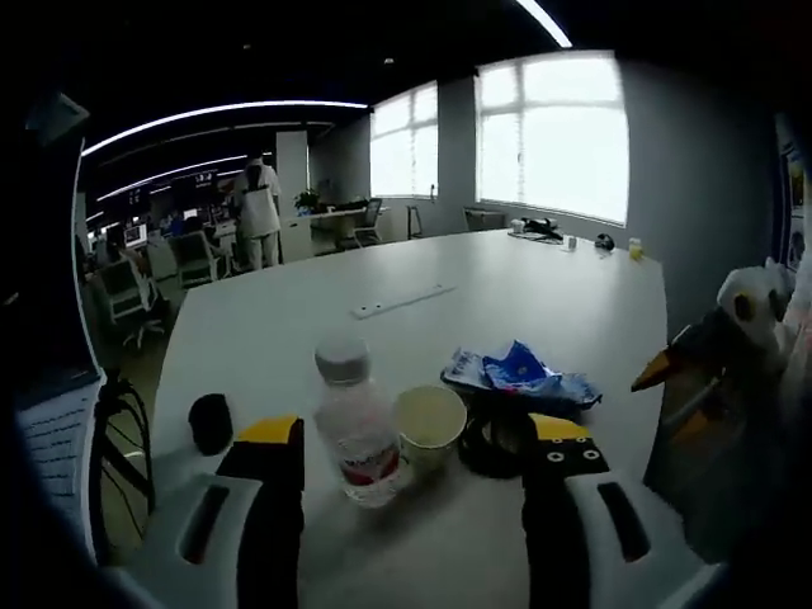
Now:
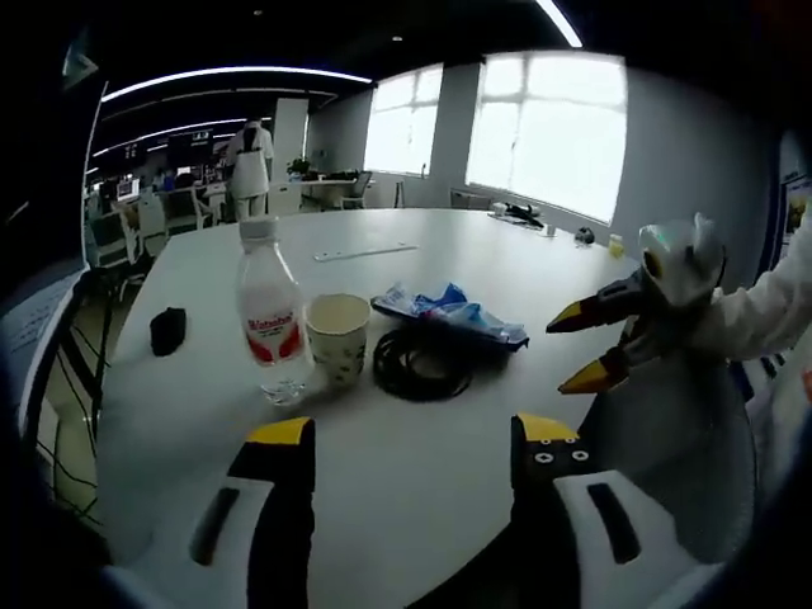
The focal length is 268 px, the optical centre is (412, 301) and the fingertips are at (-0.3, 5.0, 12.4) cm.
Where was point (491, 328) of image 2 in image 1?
[570, 393]
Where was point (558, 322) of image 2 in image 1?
[645, 380]
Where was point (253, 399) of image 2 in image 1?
[338, 505]
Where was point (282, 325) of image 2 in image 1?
[384, 455]
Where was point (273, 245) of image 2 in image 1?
[365, 380]
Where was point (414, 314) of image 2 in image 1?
[488, 385]
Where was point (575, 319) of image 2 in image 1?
[661, 372]
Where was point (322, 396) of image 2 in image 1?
[413, 488]
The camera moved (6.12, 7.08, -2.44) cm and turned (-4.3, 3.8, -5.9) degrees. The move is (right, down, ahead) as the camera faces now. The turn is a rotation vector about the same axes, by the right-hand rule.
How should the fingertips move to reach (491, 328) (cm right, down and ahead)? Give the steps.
Match in image 1: (570, 393)
Lens distortion: too large to triangulate
Estimated depth ~ 30.3 cm
Right of the camera ~ 9.2 cm
Down from the camera ~ 3.1 cm
Offset = (right, down, depth) - fingertips = (9.2, 3.1, 30.3) - (-0.3, 5.0, 12.4) = (9.5, -1.9, 17.9) cm
Is that point where the fingertips would close? no
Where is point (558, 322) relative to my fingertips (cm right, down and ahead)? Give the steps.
Match in image 1: (645, 380)
Lens distortion: too large to triangulate
Estimated depth ~ 25.3 cm
Right of the camera ~ 15.5 cm
Down from the camera ~ 2.2 cm
Offset = (right, down, depth) - fingertips = (15.5, 2.2, 25.3) - (-0.3, 5.0, 12.4) = (15.8, -2.8, 12.9) cm
Is that point where the fingertips would close? no
